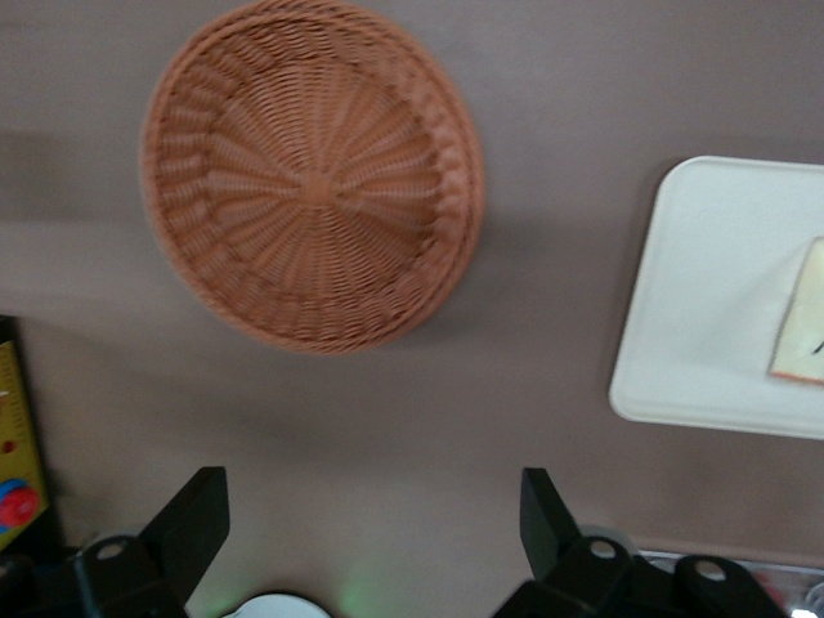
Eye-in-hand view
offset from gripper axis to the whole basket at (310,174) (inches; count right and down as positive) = -3, -5
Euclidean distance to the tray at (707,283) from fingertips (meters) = 0.43
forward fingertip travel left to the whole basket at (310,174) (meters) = 0.32
